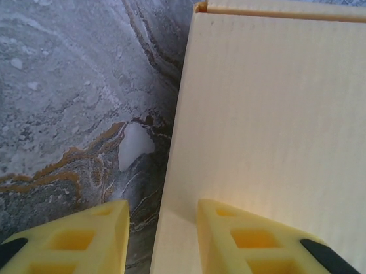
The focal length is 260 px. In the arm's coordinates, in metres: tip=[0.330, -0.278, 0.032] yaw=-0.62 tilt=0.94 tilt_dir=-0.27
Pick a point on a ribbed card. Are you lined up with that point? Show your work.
Ribbed card: at (274, 104)
Where the gripper would land if it went straight down: (162, 214)
Error right in the image ≈ 0.023 m
Error up in the image ≈ 0.040 m
Image right, in the arm's axes = (cos(yaw), sin(yaw)) = (cos(-0.62), sin(-0.62)) = (0.814, -0.581)
Image up, in the arm's axes = (-sin(yaw), cos(yaw)) = (0.581, 0.814)
Move = error right × image right + error up × image up = 0.023 × (0.814, -0.581) + 0.040 × (0.581, 0.814) = (0.042, 0.019) m
Target = tip + move = (0.330, -0.278) + (0.042, 0.019) = (0.372, -0.259) m
Length of the move = √(0.042² + 0.019²) = 0.046 m
Lined up (within 0.02 m)? 0.046 ≥ 0.02, so no
